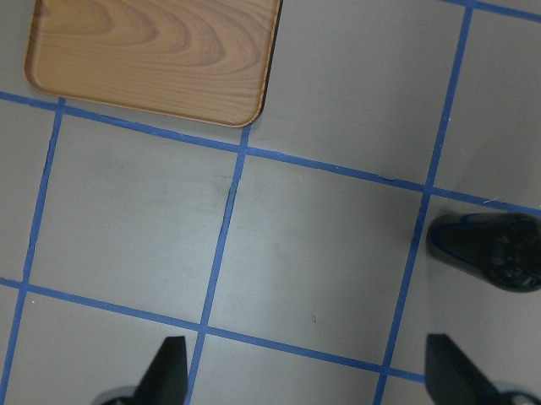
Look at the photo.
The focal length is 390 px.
Say the depth of pixel x=247, y=102. No need to be exact. Spell it out. Fifty centimetres
How far is pixel x=143, y=41 from where the picture was taken? No need to be exact. Spell it out. Fifty centimetres
So how far away from us is pixel x=96, y=202 in this picture? No need to be exact. Spell it out. Fifty-one centimetres
Please estimate how far pixel x=151, y=79 lies from pixel x=35, y=29. No need to be exact. Spell it out. Sixteen centimetres
How far is pixel x=247, y=102 to pixel x=143, y=41? No need to be exact. Spell it out. Fifteen centimetres
Please report the distance between the lens and pixel x=90, y=72. No need to be exact. Spell it out. Fifty centimetres
Looking at this photo, what's the depth of pixel x=455, y=157? No need to be exact. Spell it out. Fifty centimetres
What's the distance to pixel x=151, y=79 from the camera position? No need to be exact. Spell it out. Fifty centimetres
